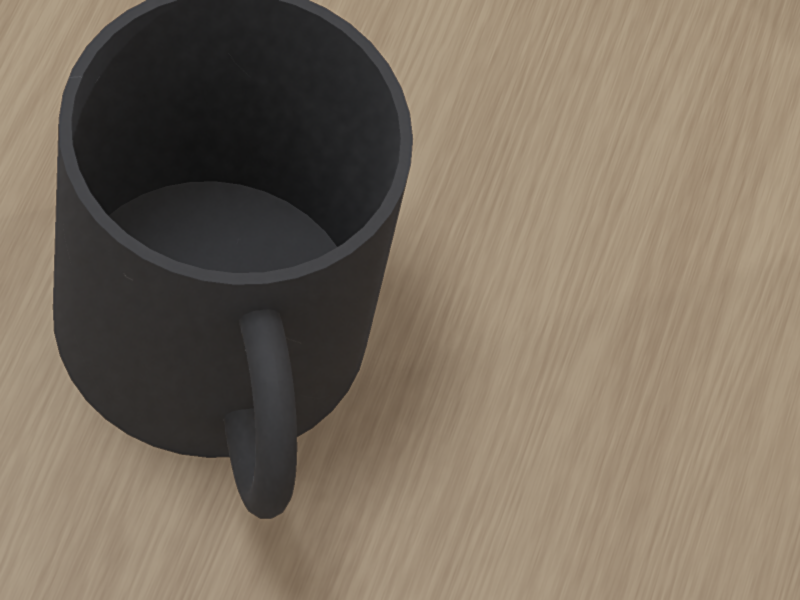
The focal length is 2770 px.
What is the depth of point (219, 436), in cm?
70.6
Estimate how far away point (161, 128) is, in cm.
72.1
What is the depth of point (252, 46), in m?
0.694
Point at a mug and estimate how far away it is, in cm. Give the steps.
Pixel: (232, 190)
Edges: (56, 203), (381, 283)
Size in the image = sqrt((381 - 56)^2 + (283 - 203)^2) = 335 px
Actual size ≈ 8.3 cm
Distance from the camera = focal length * actual size / size in the image = 2770 * 8.3 / 335 = 68.6 cm
